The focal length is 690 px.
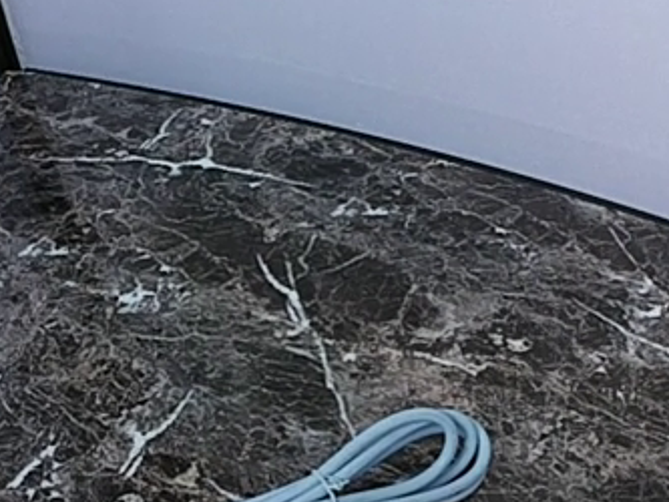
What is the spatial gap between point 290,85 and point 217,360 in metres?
0.312

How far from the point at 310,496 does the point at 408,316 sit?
158mm

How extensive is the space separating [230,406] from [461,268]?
7.52 inches

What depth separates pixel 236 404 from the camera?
0.404 m

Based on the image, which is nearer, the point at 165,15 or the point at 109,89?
the point at 165,15

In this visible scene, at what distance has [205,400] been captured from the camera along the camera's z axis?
406 millimetres

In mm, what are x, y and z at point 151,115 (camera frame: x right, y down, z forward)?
(-178, -135, 653)

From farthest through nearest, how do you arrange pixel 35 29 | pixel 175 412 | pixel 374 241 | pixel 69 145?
pixel 35 29
pixel 69 145
pixel 374 241
pixel 175 412

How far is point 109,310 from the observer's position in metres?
0.463

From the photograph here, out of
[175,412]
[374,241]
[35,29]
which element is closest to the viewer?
[175,412]

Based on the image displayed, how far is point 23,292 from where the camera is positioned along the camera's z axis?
1.573 ft

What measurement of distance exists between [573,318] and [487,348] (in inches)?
2.69

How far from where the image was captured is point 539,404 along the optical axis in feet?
1.303

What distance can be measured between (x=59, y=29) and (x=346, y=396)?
57.5cm

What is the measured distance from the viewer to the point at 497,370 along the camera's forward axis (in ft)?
1.369

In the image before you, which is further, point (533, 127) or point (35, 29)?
point (35, 29)

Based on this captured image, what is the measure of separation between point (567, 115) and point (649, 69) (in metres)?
0.081

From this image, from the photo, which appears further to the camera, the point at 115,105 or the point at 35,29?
the point at 35,29

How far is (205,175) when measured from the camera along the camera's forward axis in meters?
0.574

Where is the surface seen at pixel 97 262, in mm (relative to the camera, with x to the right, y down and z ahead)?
(-179, 7, 500)

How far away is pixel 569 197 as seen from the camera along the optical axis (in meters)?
0.541

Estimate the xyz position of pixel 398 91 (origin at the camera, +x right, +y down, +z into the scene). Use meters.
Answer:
(0.057, -0.139, 0.591)

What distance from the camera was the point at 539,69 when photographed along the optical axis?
51.8 centimetres
